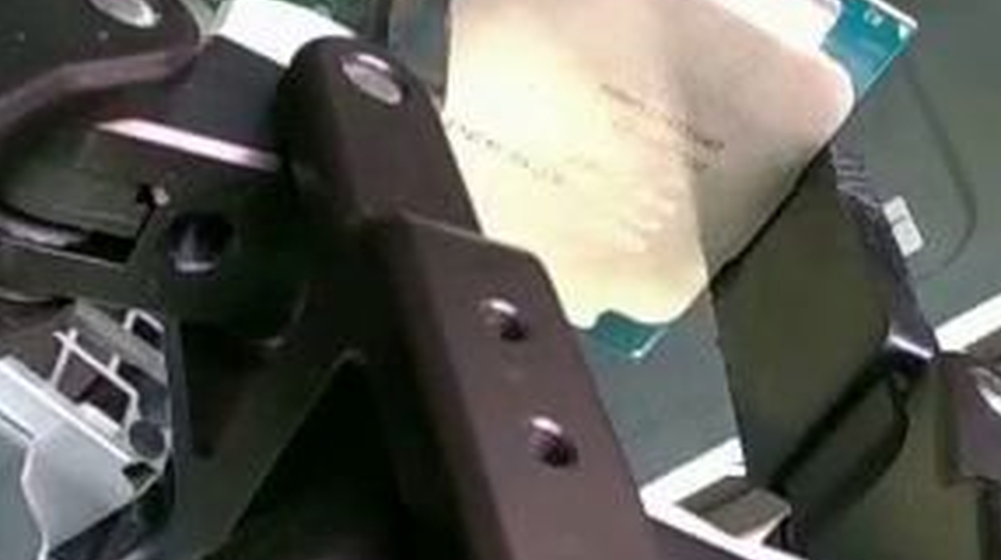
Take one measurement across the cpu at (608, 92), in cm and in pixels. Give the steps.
Actual size ≈ 4.2 cm
Opposite edges: (452, 1), (782, 193)
Apparent size = √((782 - 452)² + (193 - 1)²) = 382 px
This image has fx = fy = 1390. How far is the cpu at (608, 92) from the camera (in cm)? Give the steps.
Distance from the camera = focal length × actual size / apparent size = 1390 × 4.2 / 382 = 15.3 cm
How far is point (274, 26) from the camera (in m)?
0.124
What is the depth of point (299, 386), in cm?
9.4
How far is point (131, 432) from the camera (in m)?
0.337
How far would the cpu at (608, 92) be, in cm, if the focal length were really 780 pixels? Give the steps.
Distance from the camera = focal length × actual size / apparent size = 780 × 4.2 / 382 = 8.6 cm
